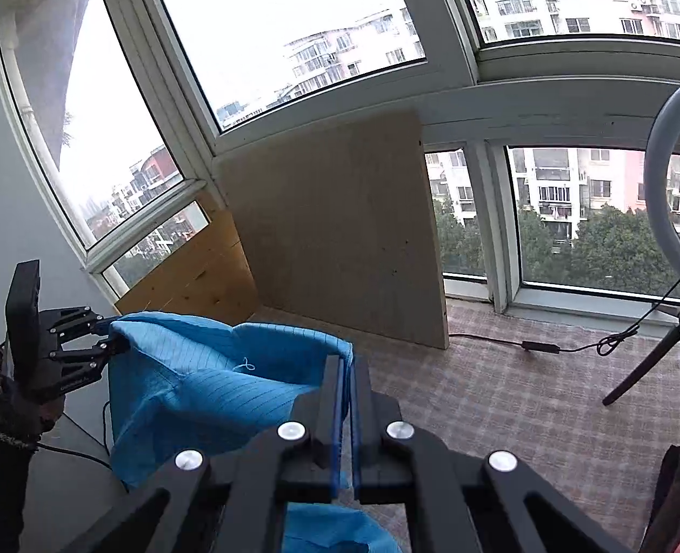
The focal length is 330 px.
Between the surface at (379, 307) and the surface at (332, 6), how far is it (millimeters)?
533
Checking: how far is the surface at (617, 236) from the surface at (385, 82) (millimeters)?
440
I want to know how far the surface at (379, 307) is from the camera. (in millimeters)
603
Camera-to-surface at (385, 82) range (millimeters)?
418
